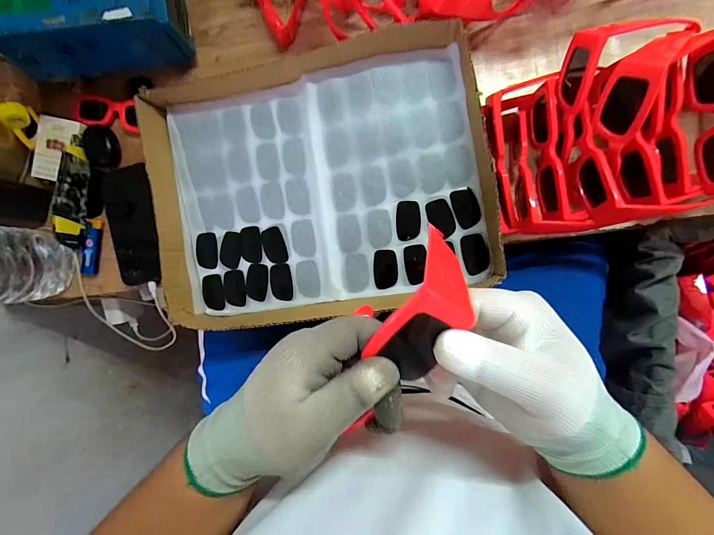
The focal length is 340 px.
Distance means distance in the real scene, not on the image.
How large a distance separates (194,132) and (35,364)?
1.613 ft

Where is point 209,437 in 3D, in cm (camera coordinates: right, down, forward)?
(-9.1, 10.4, 21.0)

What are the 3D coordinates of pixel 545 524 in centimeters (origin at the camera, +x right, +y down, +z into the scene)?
(12.0, 16.4, 21.8)

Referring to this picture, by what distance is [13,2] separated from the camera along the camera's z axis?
37.6cm

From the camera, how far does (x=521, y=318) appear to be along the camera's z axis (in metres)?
0.199

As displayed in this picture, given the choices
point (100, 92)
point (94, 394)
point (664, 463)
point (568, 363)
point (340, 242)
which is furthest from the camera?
point (94, 394)

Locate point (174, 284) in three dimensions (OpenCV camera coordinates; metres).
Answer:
(-0.235, 0.022, 0.442)

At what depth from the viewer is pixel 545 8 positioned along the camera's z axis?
0.420 m

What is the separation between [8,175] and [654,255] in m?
0.882

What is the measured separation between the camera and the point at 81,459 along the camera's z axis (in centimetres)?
64.2

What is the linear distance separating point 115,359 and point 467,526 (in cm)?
80.4

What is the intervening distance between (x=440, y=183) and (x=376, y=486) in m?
0.334

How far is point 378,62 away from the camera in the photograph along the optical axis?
41.9cm

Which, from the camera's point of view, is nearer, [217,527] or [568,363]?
[568,363]

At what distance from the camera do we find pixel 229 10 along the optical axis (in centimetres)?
48.2

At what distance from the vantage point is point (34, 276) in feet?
1.570

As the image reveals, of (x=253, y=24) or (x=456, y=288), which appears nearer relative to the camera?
(x=456, y=288)

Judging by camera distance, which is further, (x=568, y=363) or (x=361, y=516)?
(x=361, y=516)

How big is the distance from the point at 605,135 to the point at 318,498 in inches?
16.01

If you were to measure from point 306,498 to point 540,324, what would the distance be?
0.187 metres

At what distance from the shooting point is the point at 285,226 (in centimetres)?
45.8

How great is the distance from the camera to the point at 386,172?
17.05 inches

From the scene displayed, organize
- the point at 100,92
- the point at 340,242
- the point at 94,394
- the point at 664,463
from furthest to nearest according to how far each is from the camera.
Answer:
the point at 94,394 > the point at 100,92 > the point at 340,242 > the point at 664,463
